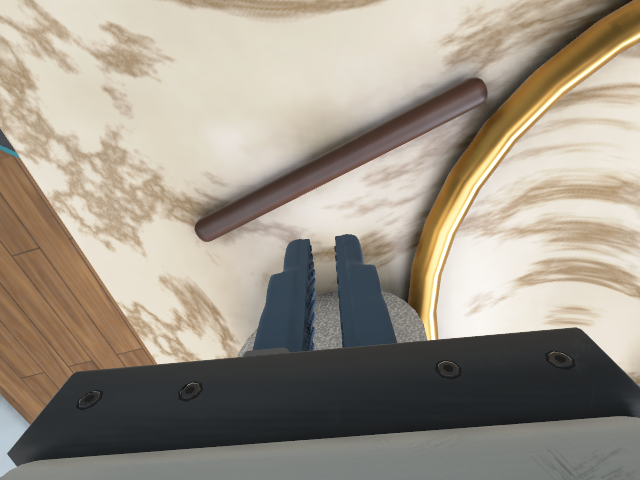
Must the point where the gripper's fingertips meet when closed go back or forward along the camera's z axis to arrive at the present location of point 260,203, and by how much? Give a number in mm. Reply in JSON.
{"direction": "forward", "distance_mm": 104}

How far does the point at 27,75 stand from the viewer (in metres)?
0.25

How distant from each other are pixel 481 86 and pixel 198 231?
0.752ft

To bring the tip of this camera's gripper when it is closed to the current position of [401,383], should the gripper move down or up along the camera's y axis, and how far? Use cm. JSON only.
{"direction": "down", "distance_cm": 1.9}

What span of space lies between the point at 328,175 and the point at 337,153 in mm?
17

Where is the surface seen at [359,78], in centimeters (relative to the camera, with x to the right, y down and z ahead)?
(2.8, -11.4, 24.9)

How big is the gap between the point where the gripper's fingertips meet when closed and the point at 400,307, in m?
0.14

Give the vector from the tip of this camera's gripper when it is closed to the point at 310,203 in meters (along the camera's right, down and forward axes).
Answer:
(-0.010, -0.037, 0.126)

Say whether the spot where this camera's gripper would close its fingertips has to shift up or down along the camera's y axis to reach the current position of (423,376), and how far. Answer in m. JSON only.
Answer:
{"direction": "down", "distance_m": 0.018}

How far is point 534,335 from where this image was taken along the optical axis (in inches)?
2.86

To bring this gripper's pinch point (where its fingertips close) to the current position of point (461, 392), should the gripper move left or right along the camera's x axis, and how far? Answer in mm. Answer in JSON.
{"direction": "right", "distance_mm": 23}

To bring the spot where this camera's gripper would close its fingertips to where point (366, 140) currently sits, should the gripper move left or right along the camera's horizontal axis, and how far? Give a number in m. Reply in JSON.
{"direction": "right", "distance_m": 0.031}

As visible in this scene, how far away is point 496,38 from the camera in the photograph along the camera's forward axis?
9.41 inches

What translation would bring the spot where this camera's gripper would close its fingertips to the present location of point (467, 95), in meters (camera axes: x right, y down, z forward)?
(0.097, -0.104, 0.072)

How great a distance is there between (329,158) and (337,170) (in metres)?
0.01

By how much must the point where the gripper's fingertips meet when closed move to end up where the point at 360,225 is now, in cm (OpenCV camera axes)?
(3.2, -2.0, 13.5)

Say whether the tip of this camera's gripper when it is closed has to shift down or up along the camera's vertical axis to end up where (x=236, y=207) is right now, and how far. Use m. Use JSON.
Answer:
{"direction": "up", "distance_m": 0.032}

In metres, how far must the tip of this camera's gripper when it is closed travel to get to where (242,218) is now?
0.13

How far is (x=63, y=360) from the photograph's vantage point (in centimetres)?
152.5

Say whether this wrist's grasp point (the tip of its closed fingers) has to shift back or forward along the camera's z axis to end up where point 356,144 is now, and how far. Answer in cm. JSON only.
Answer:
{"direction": "forward", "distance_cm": 8.8}
